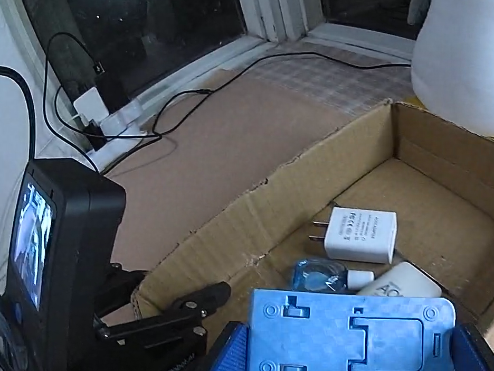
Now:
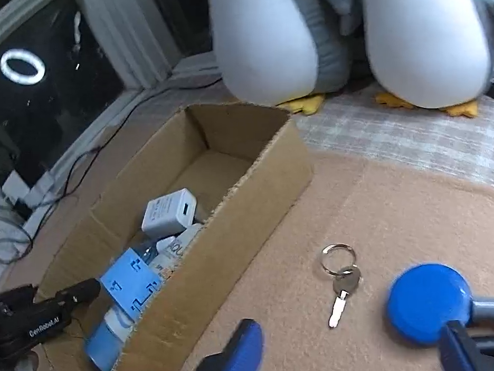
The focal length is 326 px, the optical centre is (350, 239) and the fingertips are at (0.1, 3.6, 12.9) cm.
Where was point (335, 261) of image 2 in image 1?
out of view
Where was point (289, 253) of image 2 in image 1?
out of view
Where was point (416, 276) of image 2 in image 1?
out of view
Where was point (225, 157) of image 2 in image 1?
[420, 176]
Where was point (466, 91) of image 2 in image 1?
out of view
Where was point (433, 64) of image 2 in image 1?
out of view
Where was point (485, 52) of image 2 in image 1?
out of view
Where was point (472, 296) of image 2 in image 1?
out of view
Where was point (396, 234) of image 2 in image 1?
out of view
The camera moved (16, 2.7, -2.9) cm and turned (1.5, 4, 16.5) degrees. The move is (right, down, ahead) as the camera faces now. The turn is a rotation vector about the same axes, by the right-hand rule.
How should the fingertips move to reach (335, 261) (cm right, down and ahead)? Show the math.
In image 1: out of view, so can't triangulate
Depth ≈ 22.6 cm
Right of the camera = (x − centre x) × depth / focal length = (335 − 350) × 22.6 / 326 = -1.0 cm
Down from the camera = (y − centre y) × depth / focal length = (261 − 239) × 22.6 / 326 = 1.5 cm
Offset = (right, down, depth) − fingertips = (-1.0, 1.5, 22.6) − (0.1, 3.6, 12.9) = (-1.1, -2.1, 9.7) cm
Would closing now pinch that exact spot? no
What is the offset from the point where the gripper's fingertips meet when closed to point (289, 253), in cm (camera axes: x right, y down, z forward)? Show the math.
In image 1: out of view, so can't triangulate
Depth ≈ 23.8 cm
Right of the camera = (x − centre x) × depth / focal length = (289 − 350) × 23.8 / 326 = -4.5 cm
Down from the camera = (y − centre y) × depth / focal length = (253 − 239) × 23.8 / 326 = 1.0 cm
Offset = (right, down, depth) − fingertips = (-4.5, 1.0, 23.8) − (0.1, 3.6, 12.9) = (-4.6, -2.6, 10.9) cm
Would closing now pinch that exact spot? no
